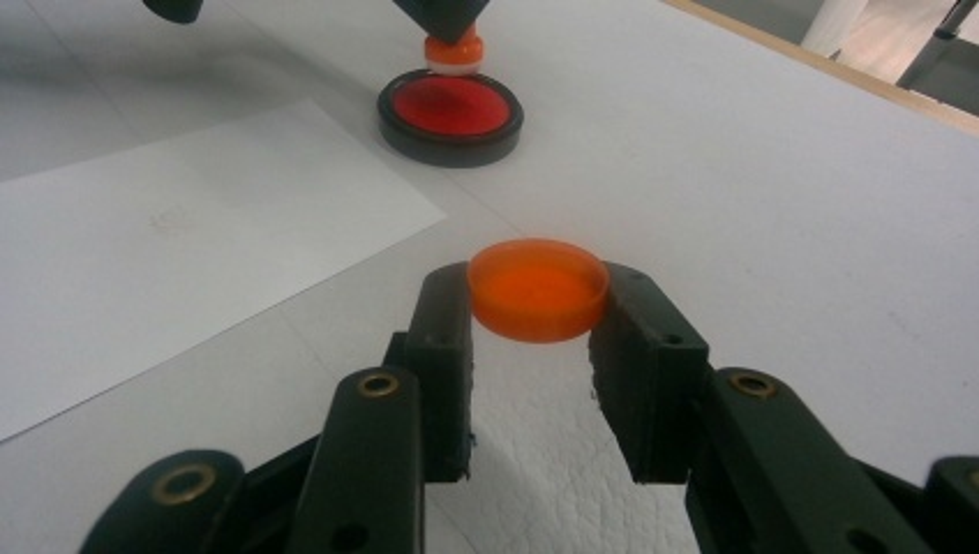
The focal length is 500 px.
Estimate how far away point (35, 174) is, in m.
0.188
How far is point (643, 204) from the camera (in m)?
0.223
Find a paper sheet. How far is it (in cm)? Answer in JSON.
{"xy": [165, 236], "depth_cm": 17.6}
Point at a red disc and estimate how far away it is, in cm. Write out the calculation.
Position in the image: (446, 105)
Endpoints: (393, 99), (510, 112)
Apparent size = √((510 - 393)² + (112 - 99)²) = 118 px
Physical size ≈ 5.5 cm
Distance from the camera = focal length × physical size / apparent size = 500 × 5.5 / 118 = 23.3 cm
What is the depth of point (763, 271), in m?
0.202
